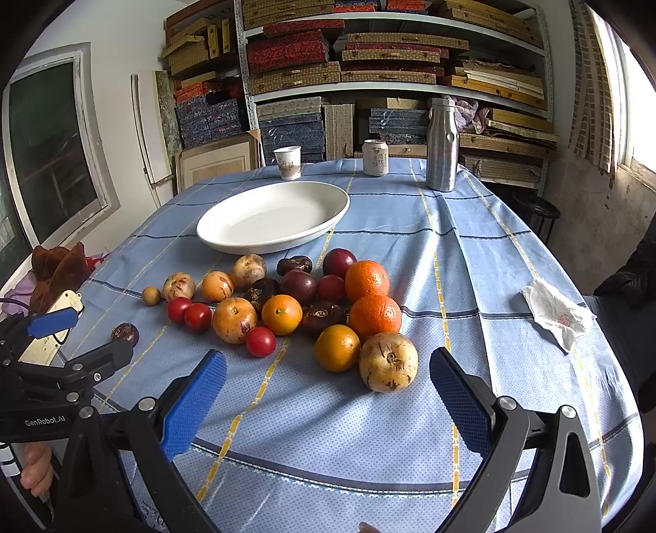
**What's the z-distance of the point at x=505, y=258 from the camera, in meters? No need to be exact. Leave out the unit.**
0.29

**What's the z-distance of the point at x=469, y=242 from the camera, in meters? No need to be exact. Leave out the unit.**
0.33

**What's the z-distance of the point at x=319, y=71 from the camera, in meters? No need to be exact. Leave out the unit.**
1.03

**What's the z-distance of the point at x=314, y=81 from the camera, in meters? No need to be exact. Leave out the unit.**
1.07

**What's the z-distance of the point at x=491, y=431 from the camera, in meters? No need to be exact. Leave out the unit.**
0.06

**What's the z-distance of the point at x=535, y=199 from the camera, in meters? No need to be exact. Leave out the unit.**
1.16

